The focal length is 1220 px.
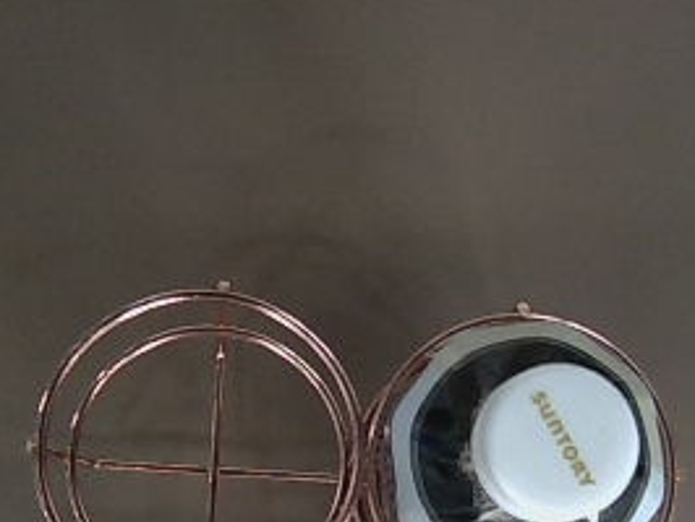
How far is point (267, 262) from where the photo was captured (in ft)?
1.52

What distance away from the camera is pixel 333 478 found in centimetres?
44.6

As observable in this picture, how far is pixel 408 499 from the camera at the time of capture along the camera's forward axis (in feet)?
0.98

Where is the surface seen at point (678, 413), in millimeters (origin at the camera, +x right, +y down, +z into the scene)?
(130, 60, 469)

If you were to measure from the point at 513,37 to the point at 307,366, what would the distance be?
0.15 m

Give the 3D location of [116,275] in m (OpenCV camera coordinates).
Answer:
(-0.086, 0.006, 0.458)

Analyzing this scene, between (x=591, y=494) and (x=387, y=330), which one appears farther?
(x=387, y=330)

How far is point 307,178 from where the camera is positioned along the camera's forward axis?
18.33 inches

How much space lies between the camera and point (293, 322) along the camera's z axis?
17.79 inches

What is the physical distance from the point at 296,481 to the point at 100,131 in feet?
0.49

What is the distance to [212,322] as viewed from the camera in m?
0.46

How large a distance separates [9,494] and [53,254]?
9.0 cm

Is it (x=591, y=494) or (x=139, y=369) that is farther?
(x=139, y=369)

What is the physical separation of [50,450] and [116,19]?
161 millimetres

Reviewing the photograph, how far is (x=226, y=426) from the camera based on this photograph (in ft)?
1.48

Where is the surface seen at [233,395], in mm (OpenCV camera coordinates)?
(-42, 50, 453)

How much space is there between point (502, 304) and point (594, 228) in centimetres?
4.7

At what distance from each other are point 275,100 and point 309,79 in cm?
1.5

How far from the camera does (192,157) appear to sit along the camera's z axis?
0.46m

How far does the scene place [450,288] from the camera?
466mm
